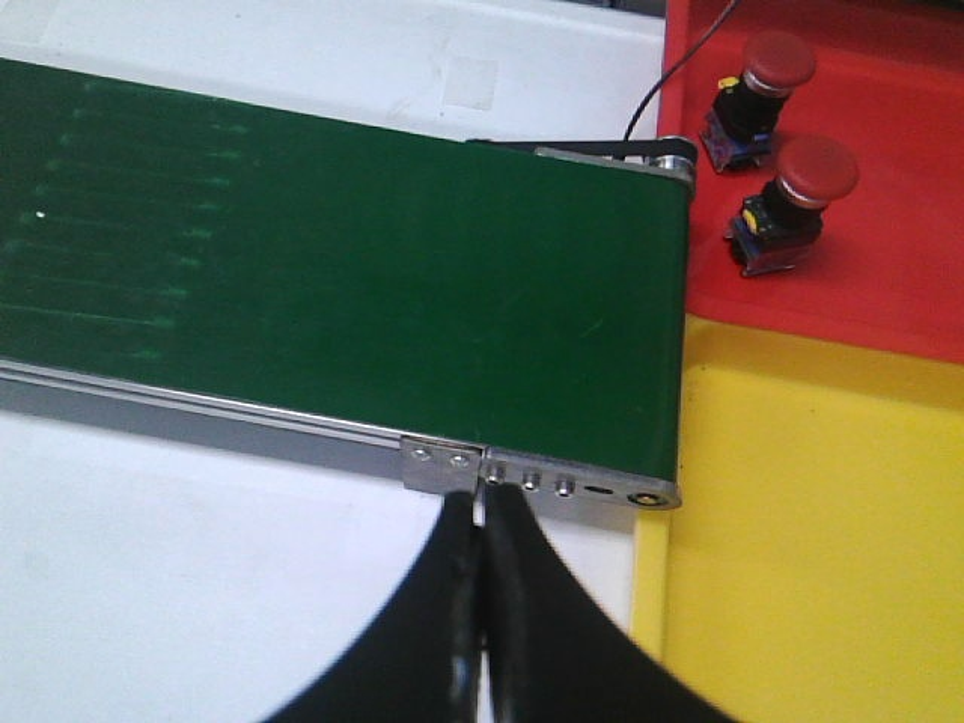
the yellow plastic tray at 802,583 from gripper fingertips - 28.1 centimeters
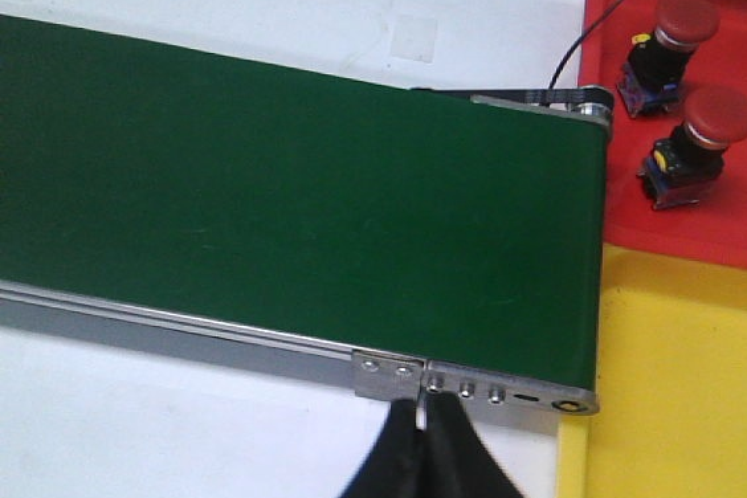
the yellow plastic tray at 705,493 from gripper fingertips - 27.9 centimeters
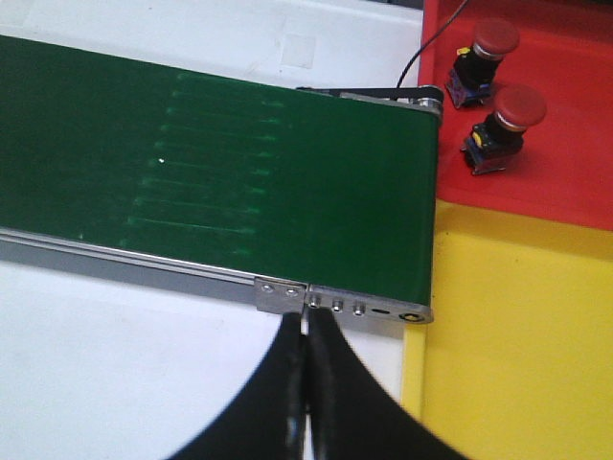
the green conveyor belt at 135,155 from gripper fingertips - 24.6 centimeters
